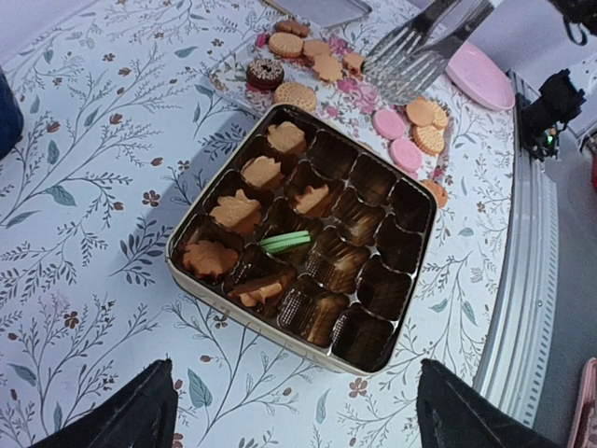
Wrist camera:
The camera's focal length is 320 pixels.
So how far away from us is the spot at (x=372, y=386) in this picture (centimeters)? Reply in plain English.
The depth of the spot at (x=372, y=386) is 25.3cm.
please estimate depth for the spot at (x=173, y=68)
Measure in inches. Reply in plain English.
From the viewpoint of this photo, the spot at (x=173, y=68) is 12.9in away.
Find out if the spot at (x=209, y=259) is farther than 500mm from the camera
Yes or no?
no
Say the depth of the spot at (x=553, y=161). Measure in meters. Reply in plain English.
The depth of the spot at (x=553, y=161) is 0.515m.
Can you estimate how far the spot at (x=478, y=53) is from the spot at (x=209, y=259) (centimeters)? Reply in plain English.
In the real scene, the spot at (x=209, y=259) and the spot at (x=478, y=53) are separated by 68.3cm, point to point.
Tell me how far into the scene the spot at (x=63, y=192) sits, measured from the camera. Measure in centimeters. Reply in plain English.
From the viewpoint of this photo, the spot at (x=63, y=192) is 24.2cm away.
